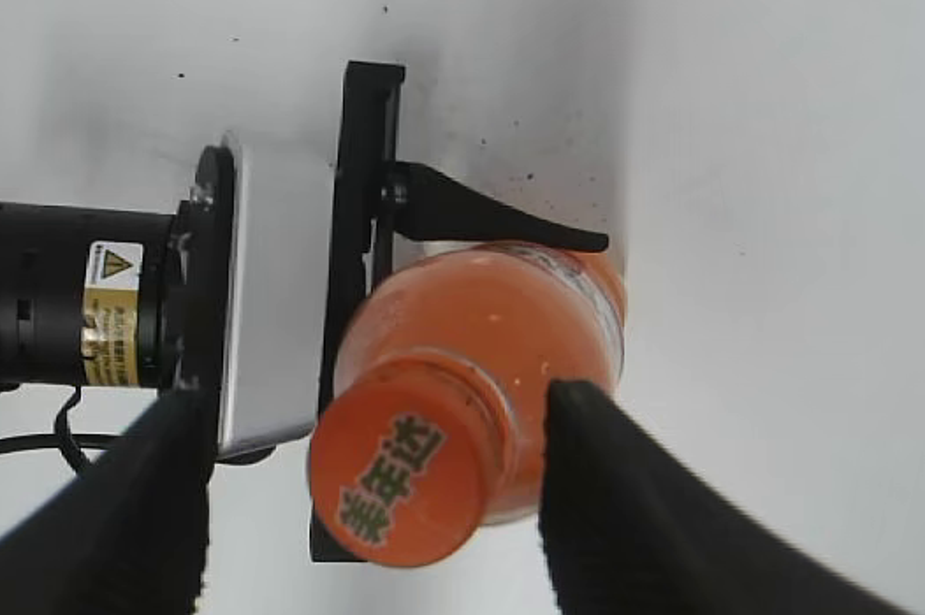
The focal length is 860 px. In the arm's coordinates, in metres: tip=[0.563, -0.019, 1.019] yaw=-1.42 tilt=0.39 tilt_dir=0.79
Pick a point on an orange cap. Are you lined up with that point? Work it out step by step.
Orange cap: at (403, 447)
Where the gripper would land: (392, 428)
Offset right in the image ≈ 0.002 m
Offset up in the image ≈ -0.003 m
Image right, in the arm's axes = (cos(yaw), sin(yaw)) = (cos(-1.42), sin(-1.42)) = (0.150, -0.989)
Image up, in the arm's axes = (-sin(yaw), cos(yaw)) = (0.989, 0.150)
Move = offset right * image right + offset up * image up = 0.002 * (0.150, -0.989) + (-0.003) * (0.989, 0.150) = (-0.003, -0.002) m
New position = tip + move = (0.563, -0.019) + (-0.003, -0.002) = (0.560, -0.021) m
Distance to move = sqrt((-0.003)^2 + (-0.002)^2) = 0.004 m
Lined up (within 0.02 m)? 0.004 < 0.02, so yes
